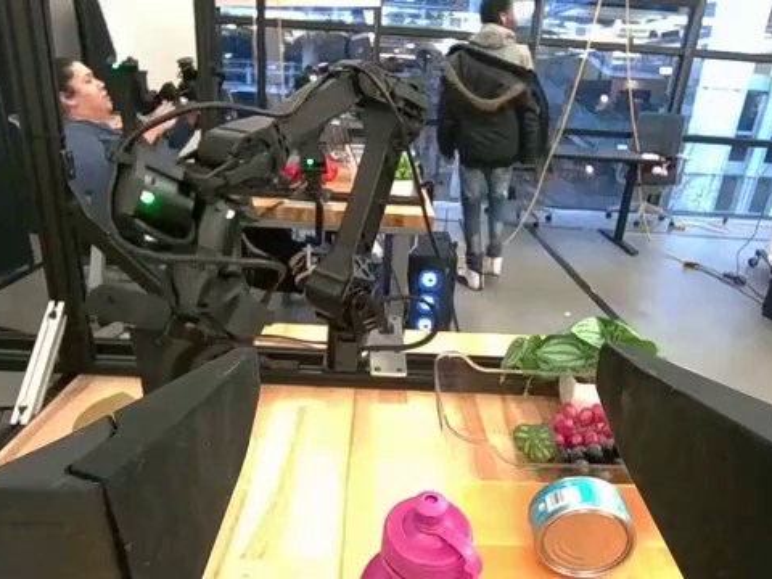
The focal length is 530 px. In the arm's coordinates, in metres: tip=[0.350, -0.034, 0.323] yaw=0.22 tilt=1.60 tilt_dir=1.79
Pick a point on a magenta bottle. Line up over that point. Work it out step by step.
Magenta bottle: pixel (428, 552)
Spot straight below the gripper: below the picture
Error right in the picture ~ 0.014 m
Error up in the picture ~ 0.100 m
Picture right, in the arm's axes = (cos(yaw), sin(yaw)) = (cos(0.22), sin(0.22)) = (0.976, 0.218)
Picture up, in the arm's axes = (-sin(yaw), cos(yaw)) = (-0.218, 0.976)
Move = error right * picture right + error up * picture up = 0.014 * (0.976, 0.218) + 0.100 * (-0.218, 0.976) = (-0.008, 0.101) m
Goal = tip + move = (0.350, -0.034) + (-0.008, 0.101) = (0.342, 0.067) m
Length of the move = sqrt((-0.008)**2 + 0.101**2) = 0.101 m
Already lined up (within 0.02 m)? 0.101 >= 0.02, so no
